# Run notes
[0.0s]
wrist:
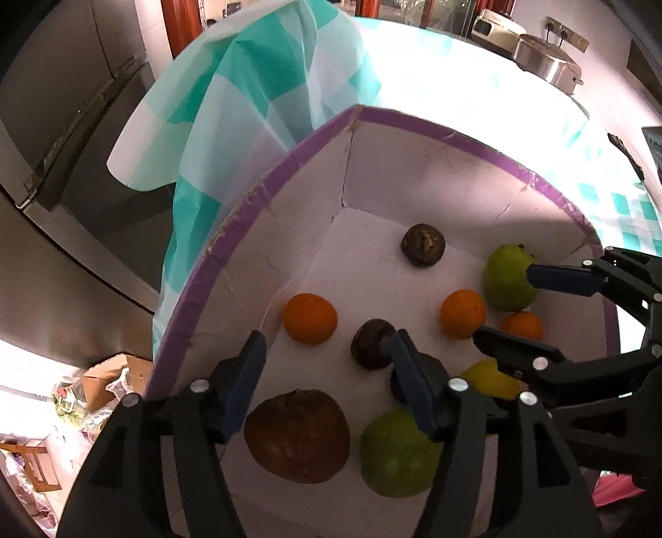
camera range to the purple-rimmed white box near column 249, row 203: 112 millimetres.
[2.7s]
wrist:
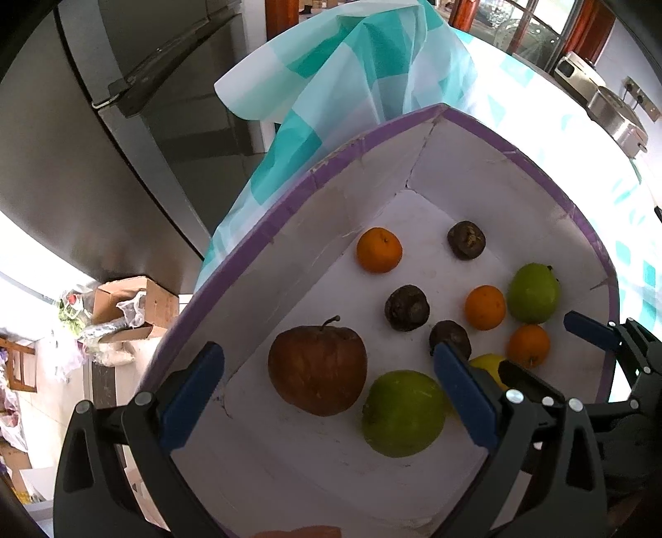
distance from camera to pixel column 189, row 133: 318 millimetres.
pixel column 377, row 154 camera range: 155 millimetres.
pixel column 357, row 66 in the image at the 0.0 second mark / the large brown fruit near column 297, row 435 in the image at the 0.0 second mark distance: 288 millimetres.
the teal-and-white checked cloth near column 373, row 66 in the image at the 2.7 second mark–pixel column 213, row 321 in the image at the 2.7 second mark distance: 186 millimetres.
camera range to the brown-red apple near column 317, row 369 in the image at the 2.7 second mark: 139 millimetres.
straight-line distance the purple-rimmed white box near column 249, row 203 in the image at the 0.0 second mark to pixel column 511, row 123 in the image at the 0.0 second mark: 458 millimetres.
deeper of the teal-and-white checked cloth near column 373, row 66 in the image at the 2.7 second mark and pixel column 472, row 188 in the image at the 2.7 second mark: Pixel column 472, row 188 in the image at the 2.7 second mark.
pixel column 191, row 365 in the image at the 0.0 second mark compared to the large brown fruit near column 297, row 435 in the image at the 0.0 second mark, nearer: Pixel column 191, row 365 in the image at the 0.0 second mark.
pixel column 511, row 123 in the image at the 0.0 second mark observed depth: 299 millimetres.
